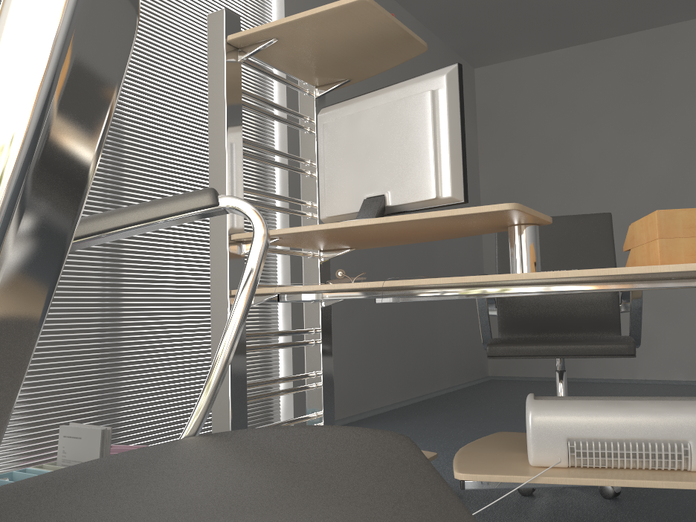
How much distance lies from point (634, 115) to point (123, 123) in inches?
177

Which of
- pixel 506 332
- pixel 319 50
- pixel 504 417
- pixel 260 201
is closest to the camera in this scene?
pixel 319 50

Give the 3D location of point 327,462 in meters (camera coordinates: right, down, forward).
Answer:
(-0.01, 0.15, 0.48)

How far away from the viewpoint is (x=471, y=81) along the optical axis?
20.7 feet

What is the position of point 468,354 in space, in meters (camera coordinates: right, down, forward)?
(1.05, 0.82, 5.76)

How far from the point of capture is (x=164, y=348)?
2887mm

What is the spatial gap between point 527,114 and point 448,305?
6.67ft

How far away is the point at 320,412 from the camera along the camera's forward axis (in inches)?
88.8

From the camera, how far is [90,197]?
2605 mm

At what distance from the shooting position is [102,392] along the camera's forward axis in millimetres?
2590

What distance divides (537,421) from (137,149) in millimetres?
2053

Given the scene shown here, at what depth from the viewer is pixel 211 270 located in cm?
192

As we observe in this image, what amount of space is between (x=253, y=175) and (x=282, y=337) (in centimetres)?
89

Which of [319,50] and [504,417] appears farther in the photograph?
[504,417]

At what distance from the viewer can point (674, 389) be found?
16.5 ft

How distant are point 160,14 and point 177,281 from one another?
121cm

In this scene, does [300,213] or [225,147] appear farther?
[300,213]

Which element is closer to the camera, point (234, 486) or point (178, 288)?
point (234, 486)

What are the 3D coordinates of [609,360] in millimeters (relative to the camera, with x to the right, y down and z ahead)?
(2236, 849, 5626)

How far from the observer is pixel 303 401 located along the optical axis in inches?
143

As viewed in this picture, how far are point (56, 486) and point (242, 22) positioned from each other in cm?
333

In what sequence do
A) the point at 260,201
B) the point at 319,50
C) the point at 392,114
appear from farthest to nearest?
the point at 260,201 > the point at 319,50 > the point at 392,114

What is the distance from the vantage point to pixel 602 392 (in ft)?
16.4
